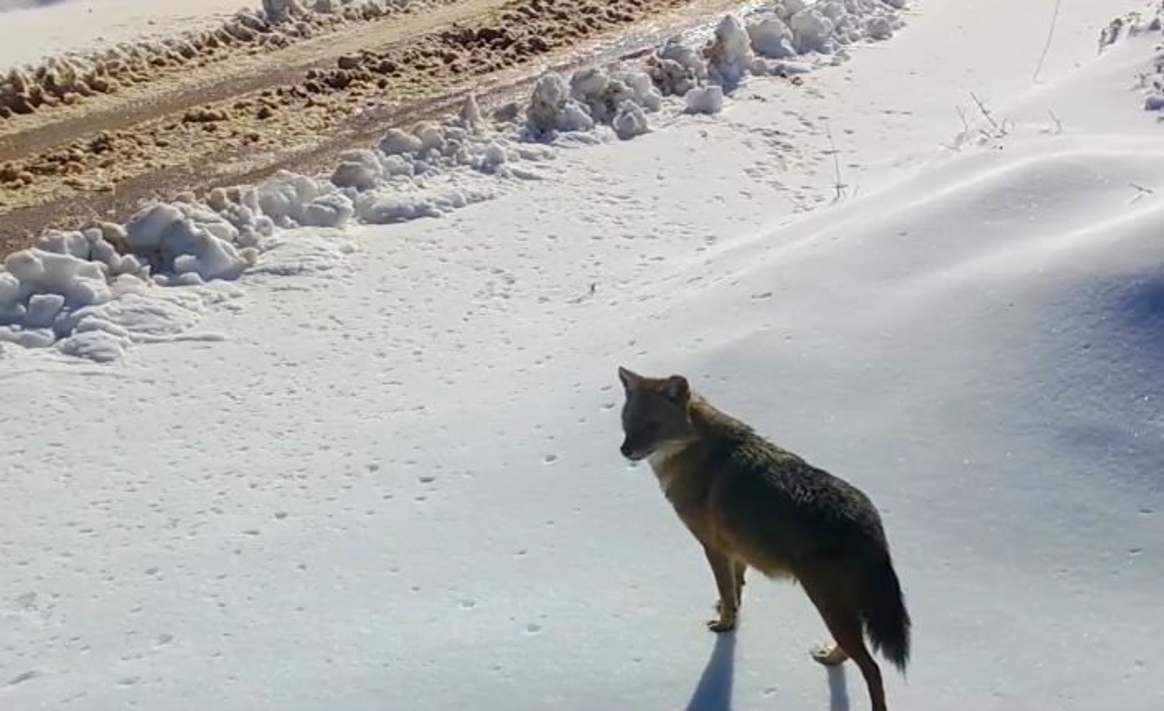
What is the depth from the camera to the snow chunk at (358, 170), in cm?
1058.6
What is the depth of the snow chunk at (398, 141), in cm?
1103.1
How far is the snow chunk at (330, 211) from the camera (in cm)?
1008.6
